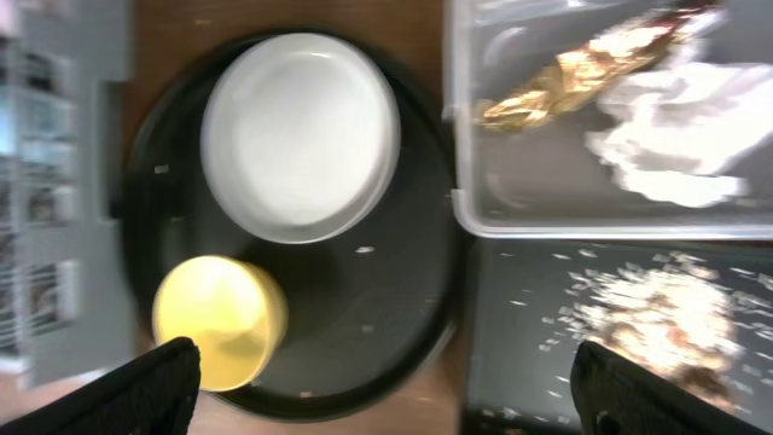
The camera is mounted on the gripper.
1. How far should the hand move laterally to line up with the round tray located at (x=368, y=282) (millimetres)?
Left by 14 millimetres.
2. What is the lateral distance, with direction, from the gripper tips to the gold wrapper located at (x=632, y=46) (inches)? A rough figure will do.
Right by 7 inches.
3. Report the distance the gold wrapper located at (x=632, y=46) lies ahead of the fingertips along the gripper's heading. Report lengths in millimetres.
231 millimetres.
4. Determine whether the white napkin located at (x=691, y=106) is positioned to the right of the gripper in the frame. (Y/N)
Y.
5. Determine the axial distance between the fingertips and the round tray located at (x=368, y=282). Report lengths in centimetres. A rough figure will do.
23 centimetres.
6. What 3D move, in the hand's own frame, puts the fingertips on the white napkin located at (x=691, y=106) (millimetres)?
Right by 197 millimetres, then up by 32 millimetres, then forward by 186 millimetres.
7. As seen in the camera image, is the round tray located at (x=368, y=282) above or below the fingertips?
Above.
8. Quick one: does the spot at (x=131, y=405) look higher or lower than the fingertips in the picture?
Lower.
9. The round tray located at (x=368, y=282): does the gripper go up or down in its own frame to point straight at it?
Down.
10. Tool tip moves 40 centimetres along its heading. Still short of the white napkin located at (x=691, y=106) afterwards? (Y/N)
N.
